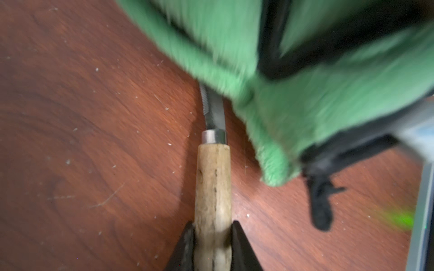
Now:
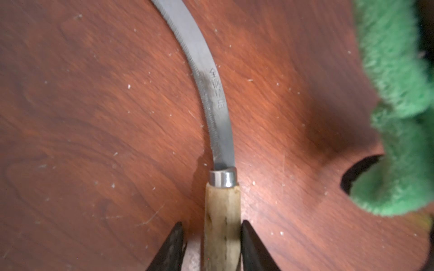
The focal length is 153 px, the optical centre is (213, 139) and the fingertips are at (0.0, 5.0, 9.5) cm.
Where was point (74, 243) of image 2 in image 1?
[7, 229]
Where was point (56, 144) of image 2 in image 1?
[7, 116]
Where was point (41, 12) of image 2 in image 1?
[17, 1]
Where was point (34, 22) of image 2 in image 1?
[8, 8]
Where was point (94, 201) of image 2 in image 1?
[42, 178]
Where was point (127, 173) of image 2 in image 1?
[85, 149]
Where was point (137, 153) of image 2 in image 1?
[99, 129]
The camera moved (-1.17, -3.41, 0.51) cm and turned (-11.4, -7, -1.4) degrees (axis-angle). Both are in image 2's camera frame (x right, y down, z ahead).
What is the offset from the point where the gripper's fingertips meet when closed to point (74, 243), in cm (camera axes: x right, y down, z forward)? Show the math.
Same point in image 1: (7, 229)
Lens distortion: small
With the camera's turn undone = (7, 229) rotated by (11.4, 7, 1.4) degrees = (64, 180)
Parallax in y = 180 - 243 = -63 px
Pixels from centre = 180 - 139 = 41 px
Depth = (focal length × move down - pixels from centre × move ahead) / parallax = (153 × (-3.41) - 41 × 0.51) / (-63) = (-521.73 - 20.91) / (-63) = -542.64 / (-63) = 8.6 cm
Right of the camera ≈ -7.9 cm
Down from the camera ≈ 5.5 cm
Offset = (right, down, depth) - fingertips = (-7.9, 5.5, 8.6) - (0.0, 5.0, 9.5) = (-7.9, 0.5, -0.9) cm
Between the fingers? no
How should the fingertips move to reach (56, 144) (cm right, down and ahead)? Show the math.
Same point in image 1: (7, 116)
Lens distortion: small
With the camera's turn undone = (7, 116) rotated by (11.4, 7, 1.4) degrees = (45, 85)
Parallax in y = 85 - 144 = -59 px
Pixels from centre = 85 - 139 = -54 px
Depth = (focal length × move down - pixels from centre × move ahead) / parallax = (153 × (-3.41) - (-54) × 0.51) / (-59) = (-521.73 - (-27.54)) / (-59) = -494.19 / (-59) = 8.4 cm
Right of the camera = (x - centre x) × depth / focal length = (56 - 213) × 8.4 / 153 = -8.6 cm
Down from the camera = (y - centre y) × depth / focal length = (144 - 139) × 8.4 / 153 = 0.3 cm
Offset = (right, down, depth) - fingertips = (-8.6, 0.3, 8.4) - (0.0, 5.0, 9.5) = (-8.6, -4.7, -1.1) cm
Between the fingers? no
